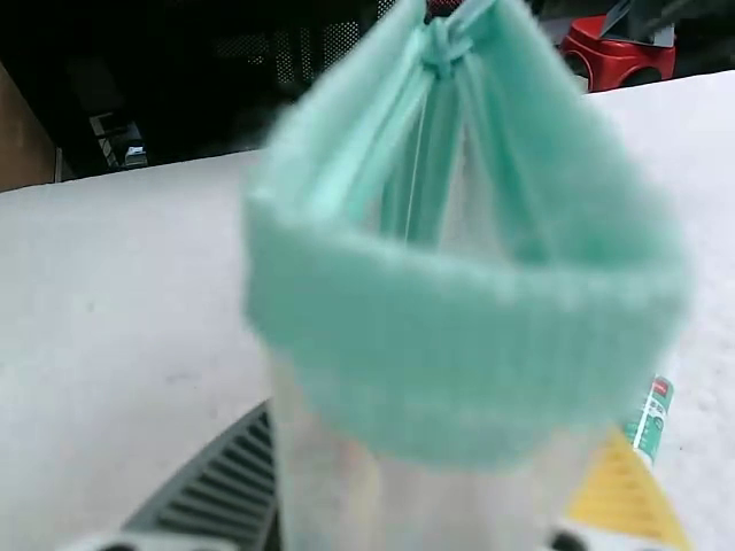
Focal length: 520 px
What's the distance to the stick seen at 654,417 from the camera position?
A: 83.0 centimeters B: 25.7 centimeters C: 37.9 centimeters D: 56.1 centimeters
B: 25.7 centimeters
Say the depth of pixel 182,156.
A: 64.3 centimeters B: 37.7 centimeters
A: 64.3 centimeters
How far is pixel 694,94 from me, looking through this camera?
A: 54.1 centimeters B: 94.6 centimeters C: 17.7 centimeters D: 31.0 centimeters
A: 54.1 centimeters
